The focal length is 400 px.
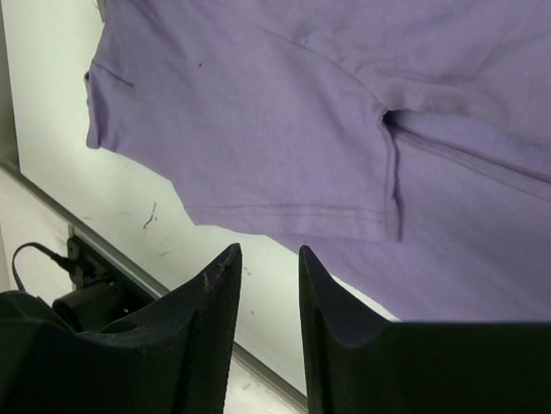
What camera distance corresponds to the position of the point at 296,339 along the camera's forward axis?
1.077 ft

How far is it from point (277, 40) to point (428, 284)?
18.0 centimetres

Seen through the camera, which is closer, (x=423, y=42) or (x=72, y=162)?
(x=423, y=42)

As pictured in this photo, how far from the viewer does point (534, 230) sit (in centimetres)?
20.1

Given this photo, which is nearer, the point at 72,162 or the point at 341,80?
the point at 341,80

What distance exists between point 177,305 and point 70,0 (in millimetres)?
394

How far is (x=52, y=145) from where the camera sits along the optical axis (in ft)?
1.560

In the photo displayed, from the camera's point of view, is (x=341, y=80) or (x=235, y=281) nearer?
(x=235, y=281)

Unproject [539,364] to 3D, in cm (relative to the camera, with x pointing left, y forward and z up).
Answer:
(-2.1, 3.1, -1.3)

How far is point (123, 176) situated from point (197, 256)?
0.381 feet

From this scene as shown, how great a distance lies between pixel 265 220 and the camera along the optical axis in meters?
0.308

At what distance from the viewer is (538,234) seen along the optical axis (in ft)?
0.656

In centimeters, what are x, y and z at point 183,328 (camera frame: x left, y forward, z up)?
(1.7, 7.5, -2.2)

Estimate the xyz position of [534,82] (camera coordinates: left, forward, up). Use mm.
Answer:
(-121, 182, 58)

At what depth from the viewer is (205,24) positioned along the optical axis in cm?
28.7

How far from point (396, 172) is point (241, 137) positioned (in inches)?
4.70

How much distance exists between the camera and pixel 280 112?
0.271 metres

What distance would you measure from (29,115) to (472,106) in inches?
19.56

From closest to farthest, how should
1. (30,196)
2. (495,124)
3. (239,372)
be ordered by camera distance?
1. (495,124)
2. (239,372)
3. (30,196)

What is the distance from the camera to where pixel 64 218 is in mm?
499

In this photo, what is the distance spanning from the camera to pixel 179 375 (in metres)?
0.066

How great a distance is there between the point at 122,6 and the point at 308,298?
32.5 centimetres

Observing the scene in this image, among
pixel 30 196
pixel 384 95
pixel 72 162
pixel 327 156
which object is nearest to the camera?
pixel 384 95
